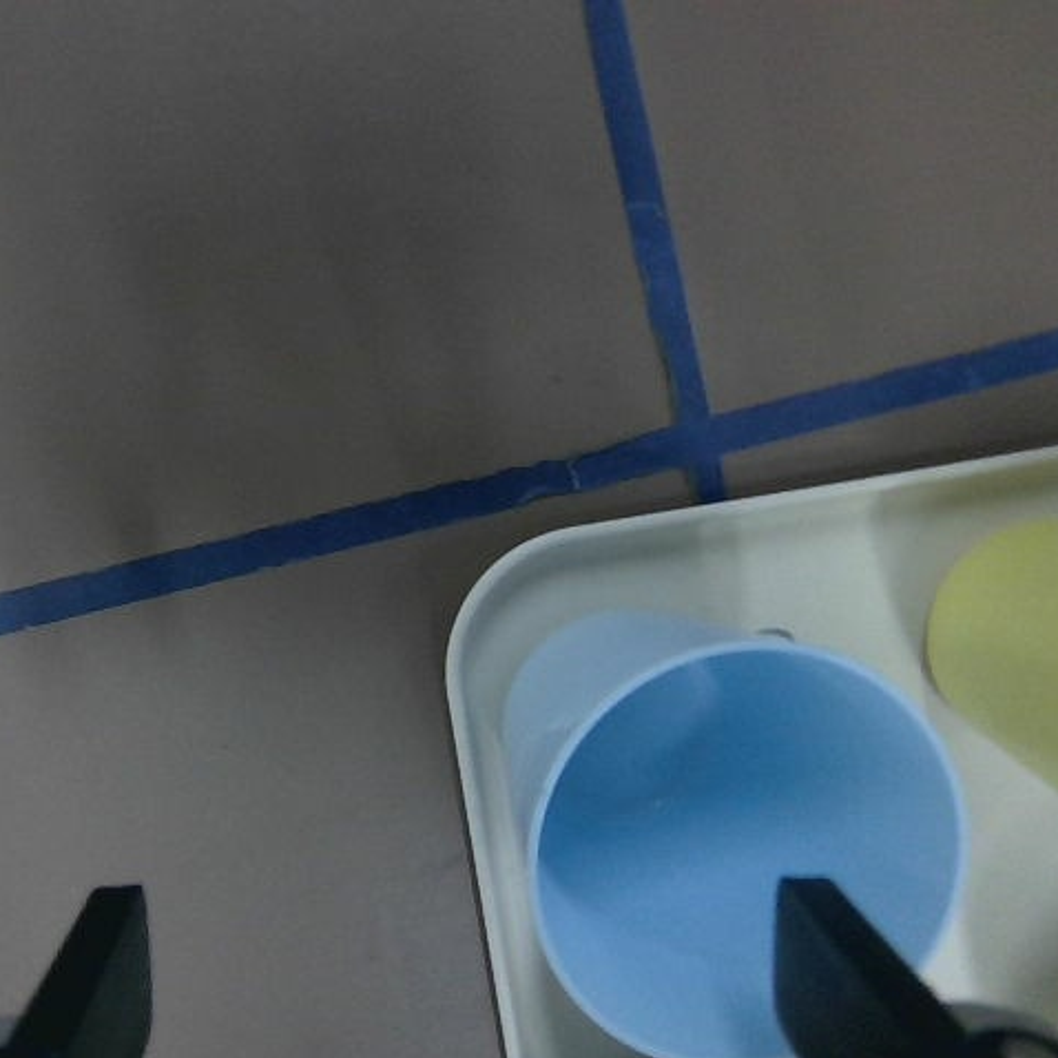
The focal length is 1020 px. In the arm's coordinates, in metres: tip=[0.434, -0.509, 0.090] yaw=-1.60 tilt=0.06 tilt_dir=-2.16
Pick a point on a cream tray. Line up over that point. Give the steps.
Cream tray: at (476, 731)
Where the gripper would land: (408, 720)
Error right in the image: about 0.016 m
Error up in the image: about -0.003 m
Image right, in the arm's axes = (cos(yaw), sin(yaw)) = (cos(-1.60), sin(-1.60)) = (-0.029, -1.000)
Image up, in the arm's axes = (-sin(yaw), cos(yaw)) = (1.000, -0.029)
Move = error right * image right + error up * image up = 0.016 * (-0.029, -1.000) + (-0.003) * (1.000, -0.029) = (-0.003, -0.016) m
New position = tip + move = (0.434, -0.509) + (-0.003, -0.016) = (0.431, -0.525) m
Distance to move = sqrt((-0.003)^2 + (-0.016)^2) = 0.016 m
Lined up to begin with (within 0.02 m)? 0.016 < 0.02, so yes
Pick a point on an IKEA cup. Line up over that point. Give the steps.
IKEA cup: at (740, 859)
Where the gripper would land: (408, 720)
Error right in the image: about 0.077 m
Error up in the image: about -0.031 m
Image right, in the arm's axes = (cos(yaw), sin(yaw)) = (cos(-1.60), sin(-1.60)) = (-0.029, -1.000)
Image up, in the arm's axes = (-sin(yaw), cos(yaw)) = (1.000, -0.029)
Move = error right * image right + error up * image up = 0.077 * (-0.029, -1.000) + (-0.031) * (1.000, -0.029) = (-0.033, -0.076) m
New position = tip + move = (0.434, -0.509) + (-0.033, -0.076) = (0.401, -0.585) m
Distance to move = sqrt((-0.033)^2 + (-0.076)^2) = 0.083 m
Lined up to begin with (within 0.02 m)? 0.083 >= 0.02, so no
